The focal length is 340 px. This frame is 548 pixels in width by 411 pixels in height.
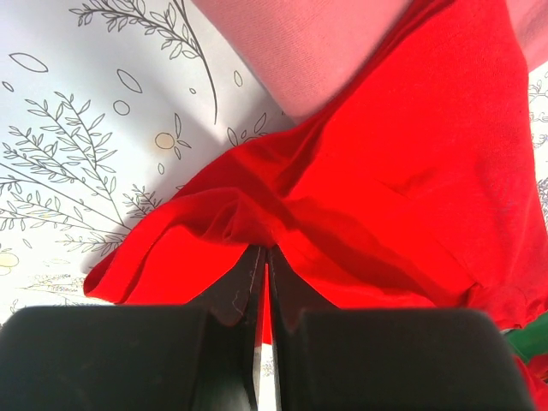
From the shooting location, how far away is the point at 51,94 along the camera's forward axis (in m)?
0.12

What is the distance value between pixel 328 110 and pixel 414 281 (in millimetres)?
242

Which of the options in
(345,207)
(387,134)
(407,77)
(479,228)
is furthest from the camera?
(479,228)

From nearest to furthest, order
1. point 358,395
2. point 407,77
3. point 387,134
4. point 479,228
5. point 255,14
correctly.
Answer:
point 358,395 < point 255,14 < point 407,77 < point 387,134 < point 479,228

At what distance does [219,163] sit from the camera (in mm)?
160

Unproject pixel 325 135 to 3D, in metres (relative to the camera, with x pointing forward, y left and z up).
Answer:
(0.130, -0.023, 0.028)

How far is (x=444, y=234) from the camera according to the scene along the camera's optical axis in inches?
10.97

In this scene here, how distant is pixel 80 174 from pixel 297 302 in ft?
0.38

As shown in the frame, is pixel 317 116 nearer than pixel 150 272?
Yes

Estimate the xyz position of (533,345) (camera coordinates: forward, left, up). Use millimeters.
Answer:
(563, -451, -232)

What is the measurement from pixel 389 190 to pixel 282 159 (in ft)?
0.21

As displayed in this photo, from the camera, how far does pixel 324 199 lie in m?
0.17

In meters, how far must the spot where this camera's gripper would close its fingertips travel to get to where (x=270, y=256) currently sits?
0.02

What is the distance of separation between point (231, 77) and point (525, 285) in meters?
0.47

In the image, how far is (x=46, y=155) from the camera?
0.441 ft

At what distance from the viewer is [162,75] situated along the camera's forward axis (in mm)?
130

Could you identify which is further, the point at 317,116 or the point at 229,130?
the point at 229,130

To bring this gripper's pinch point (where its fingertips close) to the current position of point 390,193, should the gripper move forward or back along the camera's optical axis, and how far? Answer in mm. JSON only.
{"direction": "forward", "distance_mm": 28}

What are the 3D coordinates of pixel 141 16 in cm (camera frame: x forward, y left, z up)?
(11.5, 4.4, 6.7)

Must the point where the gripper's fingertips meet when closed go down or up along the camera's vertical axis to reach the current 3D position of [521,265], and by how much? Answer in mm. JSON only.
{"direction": "down", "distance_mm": 46}

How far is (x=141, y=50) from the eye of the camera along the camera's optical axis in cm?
12.2

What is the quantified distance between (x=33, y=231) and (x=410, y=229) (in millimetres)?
241

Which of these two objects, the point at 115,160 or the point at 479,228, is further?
the point at 479,228

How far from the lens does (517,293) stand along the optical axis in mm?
426

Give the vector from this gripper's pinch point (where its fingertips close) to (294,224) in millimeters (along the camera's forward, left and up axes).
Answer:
(24, -15, 10)

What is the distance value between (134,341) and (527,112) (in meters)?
0.21

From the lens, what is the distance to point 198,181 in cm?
16.5
